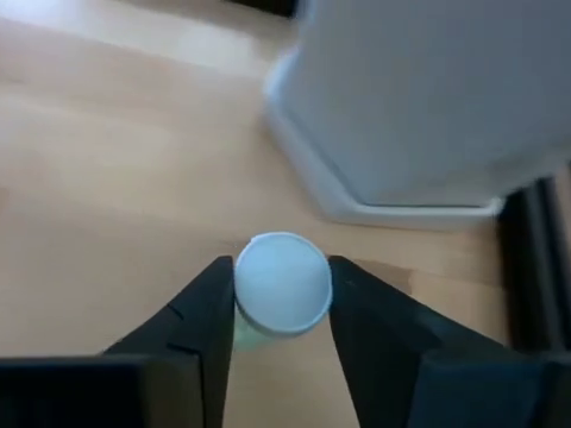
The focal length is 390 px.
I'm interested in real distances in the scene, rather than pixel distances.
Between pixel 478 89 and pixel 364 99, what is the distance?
3.5cm

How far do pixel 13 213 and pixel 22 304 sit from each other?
1.54 inches

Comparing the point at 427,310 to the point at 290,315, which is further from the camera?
the point at 290,315

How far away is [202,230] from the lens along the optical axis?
169 mm

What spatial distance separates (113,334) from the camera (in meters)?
0.144

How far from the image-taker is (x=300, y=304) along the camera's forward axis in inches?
3.95

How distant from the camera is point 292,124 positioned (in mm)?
163

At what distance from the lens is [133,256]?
157 mm

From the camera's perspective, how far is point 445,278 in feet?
0.615

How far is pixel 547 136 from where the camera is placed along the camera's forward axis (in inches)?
3.83

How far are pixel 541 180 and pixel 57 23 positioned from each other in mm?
254

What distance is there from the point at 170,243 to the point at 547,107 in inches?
5.31

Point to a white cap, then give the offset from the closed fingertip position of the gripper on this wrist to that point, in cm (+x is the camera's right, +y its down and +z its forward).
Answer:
(283, 285), offset (-0.2, 0.0, -0.9)

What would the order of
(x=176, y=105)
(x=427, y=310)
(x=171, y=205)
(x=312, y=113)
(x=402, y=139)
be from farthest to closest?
(x=176, y=105) → (x=171, y=205) → (x=312, y=113) → (x=402, y=139) → (x=427, y=310)

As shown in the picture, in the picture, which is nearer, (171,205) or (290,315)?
(290,315)

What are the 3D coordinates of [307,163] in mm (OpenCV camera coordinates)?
(9, -22, 170)

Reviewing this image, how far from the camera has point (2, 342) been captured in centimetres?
13.3

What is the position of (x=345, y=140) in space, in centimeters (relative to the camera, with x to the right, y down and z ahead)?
(2.2, -2.7, 14.4)
